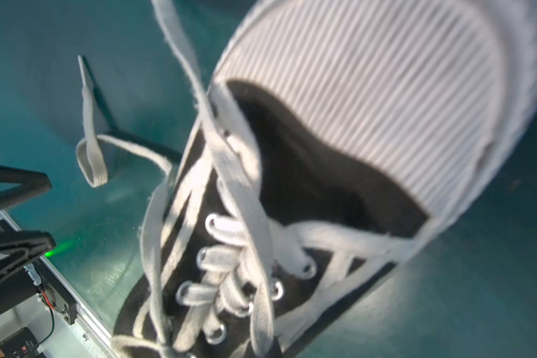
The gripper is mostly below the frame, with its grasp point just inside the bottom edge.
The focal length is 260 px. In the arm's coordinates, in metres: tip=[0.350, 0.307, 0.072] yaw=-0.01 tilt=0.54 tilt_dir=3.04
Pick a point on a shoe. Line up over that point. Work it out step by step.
Shoe: at (367, 106)
Going straight down, the gripper lands at: (308, 264)
Gap right in the image ≈ 0.023 m
Gap up in the image ≈ 0.079 m
Image right, in the arm's axes = (cos(yaw), sin(yaw)) = (cos(-0.01), sin(-0.01)) = (1.000, -0.010)
Image up, in the arm's axes = (-sin(yaw), cos(yaw)) = (0.010, 1.000)
Move = gap right × image right + gap up × image up = 0.023 × (1.000, -0.010) + 0.079 × (0.010, 1.000) = (0.024, 0.079) m
New position = tip + move = (0.350, 0.307) + (0.024, 0.079) = (0.374, 0.386) m
Distance to move = √(0.024² + 0.079²) = 0.083 m
Lined up already (within 0.02 m)? 0.083 ≥ 0.02, so no
